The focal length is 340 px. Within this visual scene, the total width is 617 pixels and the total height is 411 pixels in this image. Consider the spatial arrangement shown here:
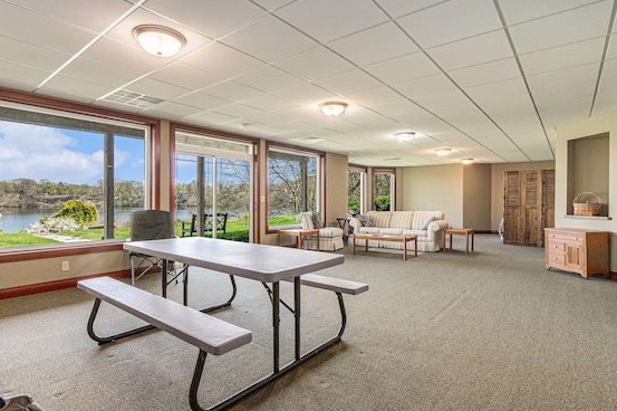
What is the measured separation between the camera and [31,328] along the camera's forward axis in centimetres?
308

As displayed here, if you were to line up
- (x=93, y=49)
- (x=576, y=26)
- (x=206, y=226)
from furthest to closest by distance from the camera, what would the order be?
1. (x=206, y=226)
2. (x=93, y=49)
3. (x=576, y=26)

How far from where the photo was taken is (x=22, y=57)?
3.07 metres

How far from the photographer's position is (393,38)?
2.66 meters

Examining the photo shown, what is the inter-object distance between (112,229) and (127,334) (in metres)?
2.74

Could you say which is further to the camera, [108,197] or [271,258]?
[108,197]

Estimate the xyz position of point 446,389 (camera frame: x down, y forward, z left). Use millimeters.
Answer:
(1134, 2122, -856)

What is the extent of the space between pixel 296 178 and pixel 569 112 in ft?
18.0

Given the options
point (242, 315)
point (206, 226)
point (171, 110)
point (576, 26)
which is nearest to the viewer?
point (576, 26)

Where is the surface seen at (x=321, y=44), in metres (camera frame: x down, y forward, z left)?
(-1.32, 2.76, -0.11)

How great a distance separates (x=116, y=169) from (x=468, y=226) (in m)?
10.5

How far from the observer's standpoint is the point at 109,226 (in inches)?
201

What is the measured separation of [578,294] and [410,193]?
8.55m

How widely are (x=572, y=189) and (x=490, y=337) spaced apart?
14.5 ft

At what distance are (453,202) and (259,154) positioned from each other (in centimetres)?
764

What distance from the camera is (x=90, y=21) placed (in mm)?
2427

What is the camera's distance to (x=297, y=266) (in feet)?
7.23

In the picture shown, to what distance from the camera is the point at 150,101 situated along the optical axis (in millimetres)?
4478

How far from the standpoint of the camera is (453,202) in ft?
38.4

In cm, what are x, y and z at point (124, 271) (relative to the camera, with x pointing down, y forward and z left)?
(98, 504, 273)

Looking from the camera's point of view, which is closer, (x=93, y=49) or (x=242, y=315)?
(x=93, y=49)

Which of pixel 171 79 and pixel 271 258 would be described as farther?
pixel 171 79

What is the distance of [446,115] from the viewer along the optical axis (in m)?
5.09
